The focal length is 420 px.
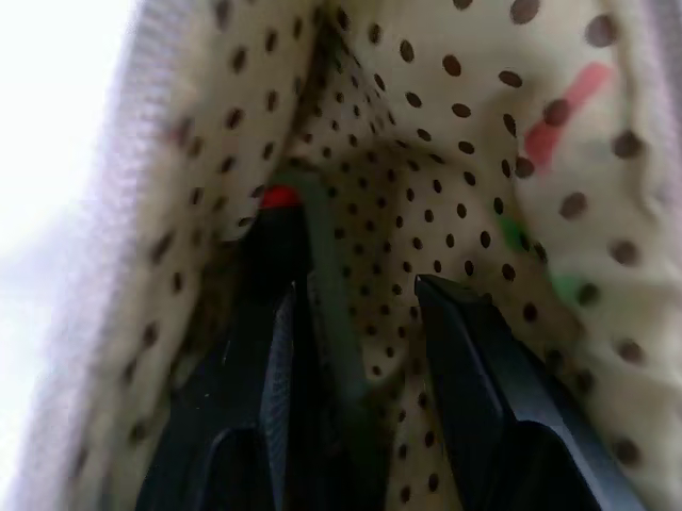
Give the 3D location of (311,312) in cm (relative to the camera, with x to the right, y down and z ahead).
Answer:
(-0.6, 1.5, 11.3)

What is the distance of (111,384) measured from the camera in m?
0.061

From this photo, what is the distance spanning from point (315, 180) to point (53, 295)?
2.81 inches

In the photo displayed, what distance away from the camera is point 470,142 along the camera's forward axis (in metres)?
0.084

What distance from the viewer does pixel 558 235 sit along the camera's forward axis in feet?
0.204

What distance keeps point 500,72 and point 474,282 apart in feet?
0.157

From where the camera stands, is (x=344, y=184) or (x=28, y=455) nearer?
(x=28, y=455)

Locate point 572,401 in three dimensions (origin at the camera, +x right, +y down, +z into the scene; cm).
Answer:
(3.5, 2.2, 6.2)

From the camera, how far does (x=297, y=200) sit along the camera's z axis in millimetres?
116

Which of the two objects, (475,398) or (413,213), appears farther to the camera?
(413,213)

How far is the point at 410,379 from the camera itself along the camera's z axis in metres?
0.107

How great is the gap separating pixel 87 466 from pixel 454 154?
0.286ft

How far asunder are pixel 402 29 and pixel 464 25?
0.014m

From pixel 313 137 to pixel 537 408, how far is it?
3.35 inches

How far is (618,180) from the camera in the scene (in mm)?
55

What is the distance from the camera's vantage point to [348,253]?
11.9cm

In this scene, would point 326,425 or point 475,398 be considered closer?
point 475,398

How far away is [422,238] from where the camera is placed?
0.360 ft

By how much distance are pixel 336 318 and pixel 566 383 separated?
0.060m

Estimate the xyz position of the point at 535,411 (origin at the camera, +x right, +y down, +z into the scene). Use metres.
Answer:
(0.029, 0.023, 0.060)

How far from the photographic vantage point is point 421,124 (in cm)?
9.1
